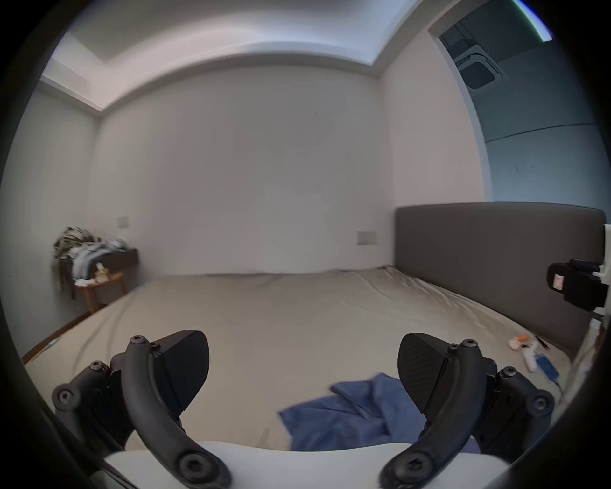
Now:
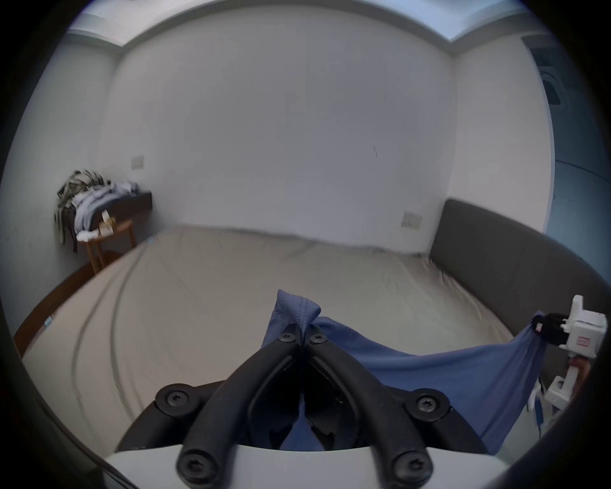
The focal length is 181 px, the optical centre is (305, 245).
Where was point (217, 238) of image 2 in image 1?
[196, 282]
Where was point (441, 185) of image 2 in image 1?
[388, 198]
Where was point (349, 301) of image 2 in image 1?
[304, 313]
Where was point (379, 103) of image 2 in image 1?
[315, 143]
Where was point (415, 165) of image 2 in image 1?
[358, 188]
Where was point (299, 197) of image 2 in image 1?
[260, 238]
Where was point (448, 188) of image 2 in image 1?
[394, 199]
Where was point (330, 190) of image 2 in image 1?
[285, 227]
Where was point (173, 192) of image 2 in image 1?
[156, 247]
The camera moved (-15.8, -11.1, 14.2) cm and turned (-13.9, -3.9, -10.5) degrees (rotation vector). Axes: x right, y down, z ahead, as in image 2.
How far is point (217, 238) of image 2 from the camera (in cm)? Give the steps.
Same point in image 1: (196, 282)
Lens distortion: too large to triangulate
Depth ≈ 101.4 cm
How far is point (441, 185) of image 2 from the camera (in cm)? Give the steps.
Same point in image 1: (388, 198)
Lens distortion: too large to triangulate
Depth ≈ 105.9 cm
